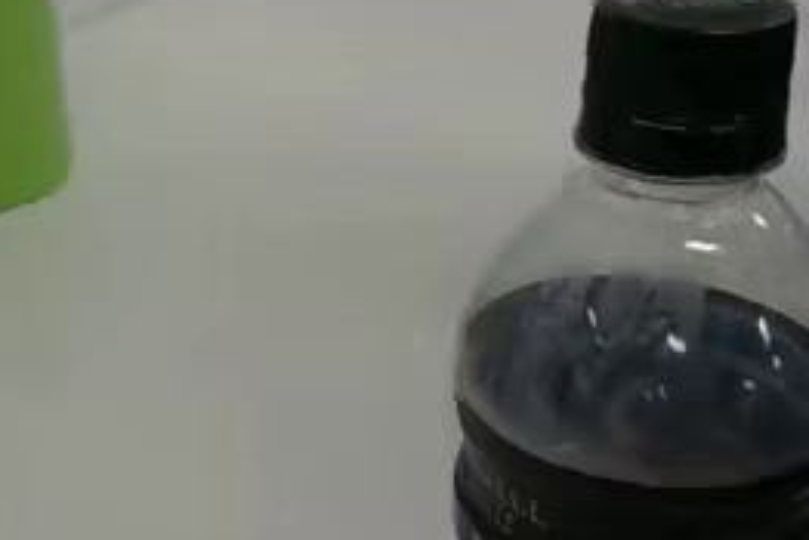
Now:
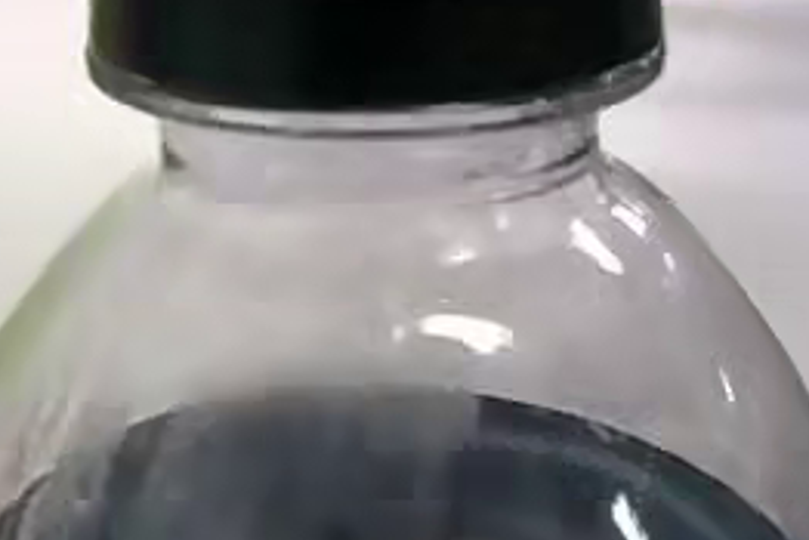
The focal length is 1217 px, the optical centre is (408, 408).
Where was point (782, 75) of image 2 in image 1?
out of view
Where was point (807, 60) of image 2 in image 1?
out of view
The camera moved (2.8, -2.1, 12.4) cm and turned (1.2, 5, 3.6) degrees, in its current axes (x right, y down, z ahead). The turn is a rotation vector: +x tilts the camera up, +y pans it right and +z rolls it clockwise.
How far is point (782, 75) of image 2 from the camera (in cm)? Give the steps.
In image 1: out of view, so can't triangulate
Estimated depth ≈ 62.2 cm
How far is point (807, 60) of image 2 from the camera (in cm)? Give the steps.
In image 1: out of view, so can't triangulate
Estimated depth ≈ 64.4 cm
